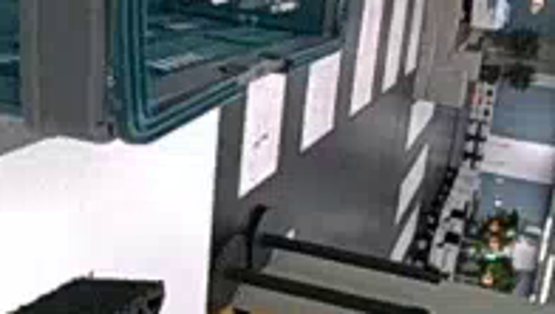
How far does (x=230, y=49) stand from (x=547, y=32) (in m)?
14.44

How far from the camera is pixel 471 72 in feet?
26.41

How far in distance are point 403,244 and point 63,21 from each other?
27.429 feet

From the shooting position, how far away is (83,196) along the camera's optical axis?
511 millimetres

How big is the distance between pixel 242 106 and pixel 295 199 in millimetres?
1070

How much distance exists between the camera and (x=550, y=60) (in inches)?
521.68

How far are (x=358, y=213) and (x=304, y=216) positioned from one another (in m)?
1.54

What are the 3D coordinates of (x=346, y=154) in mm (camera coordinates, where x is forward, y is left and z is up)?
(4347, -500, 21)

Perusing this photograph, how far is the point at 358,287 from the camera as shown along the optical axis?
3170mm

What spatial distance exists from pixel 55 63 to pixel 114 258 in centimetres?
34.9

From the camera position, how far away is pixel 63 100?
0.811 feet

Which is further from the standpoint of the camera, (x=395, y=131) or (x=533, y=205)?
(x=533, y=205)

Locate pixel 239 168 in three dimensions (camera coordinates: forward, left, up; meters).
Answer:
(2.699, 0.147, -0.044)

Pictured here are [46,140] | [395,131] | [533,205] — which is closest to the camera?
[46,140]

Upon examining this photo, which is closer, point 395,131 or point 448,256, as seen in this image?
point 395,131

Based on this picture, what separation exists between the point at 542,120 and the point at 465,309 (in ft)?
39.36

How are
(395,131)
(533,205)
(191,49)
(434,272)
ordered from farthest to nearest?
(533,205)
(395,131)
(434,272)
(191,49)

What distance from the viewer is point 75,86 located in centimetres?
24.4

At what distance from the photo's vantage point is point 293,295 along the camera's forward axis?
259.5 centimetres

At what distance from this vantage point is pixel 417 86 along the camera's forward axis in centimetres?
663.0

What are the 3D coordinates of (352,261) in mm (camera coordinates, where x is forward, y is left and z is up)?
(2901, -359, -485)

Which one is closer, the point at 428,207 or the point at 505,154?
the point at 428,207

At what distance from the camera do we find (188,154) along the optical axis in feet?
2.11
